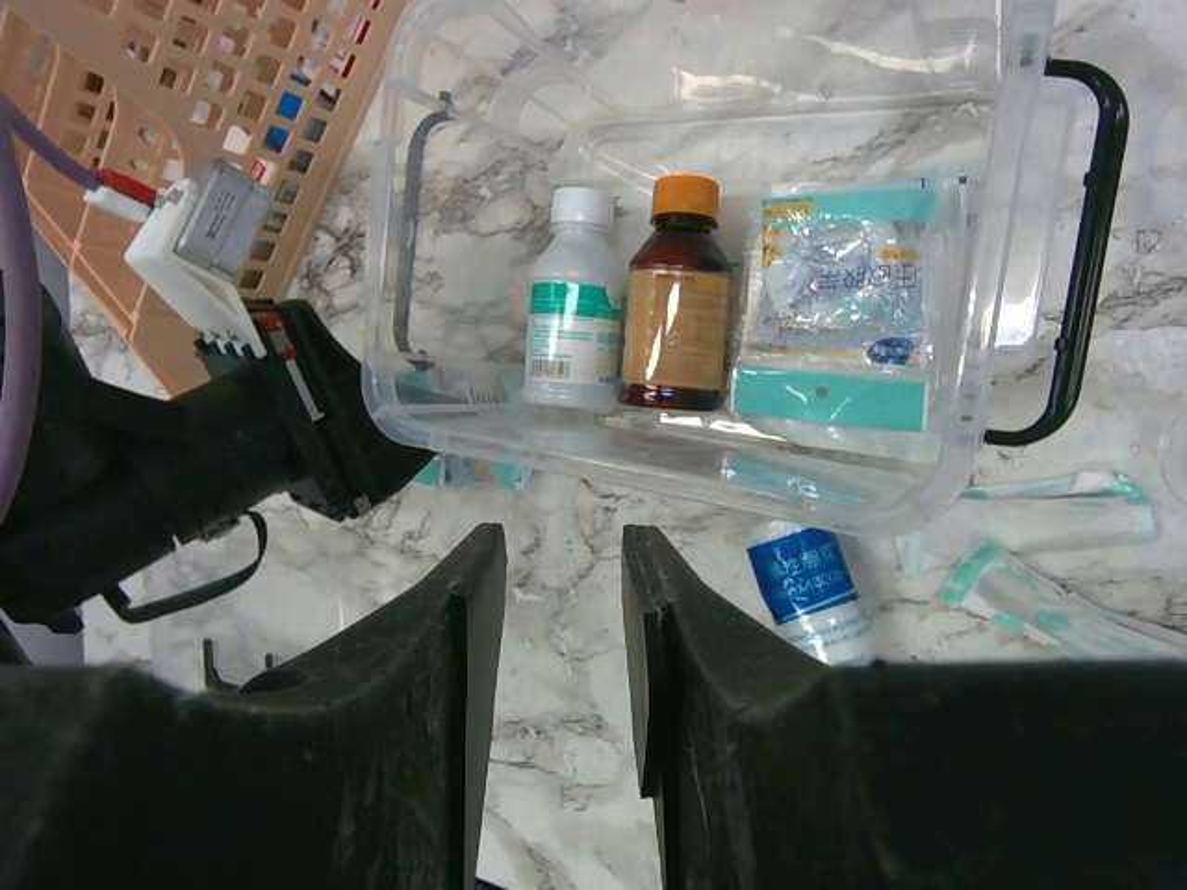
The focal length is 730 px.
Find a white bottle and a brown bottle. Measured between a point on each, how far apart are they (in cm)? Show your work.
White bottle: at (575, 327), depth ~ 32.6 cm
Brown bottle: at (676, 306), depth ~ 30.2 cm
Difference in the image plane ~ 4.2 cm
Depth difference = 32.6 - 30.2 = 2.4 cm
Straight-line distance = sqrt(difference in the image plane**2 + depth difference**2) = sqrt(4.2**2 + 2.4**2) = 4.8 cm
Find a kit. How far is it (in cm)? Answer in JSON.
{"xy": [557, 455], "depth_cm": 25.0}
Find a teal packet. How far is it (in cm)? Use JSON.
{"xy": [844, 297], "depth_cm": 27.8}
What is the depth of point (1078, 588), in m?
0.274
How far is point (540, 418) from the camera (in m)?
0.360
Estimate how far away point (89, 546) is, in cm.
26.0
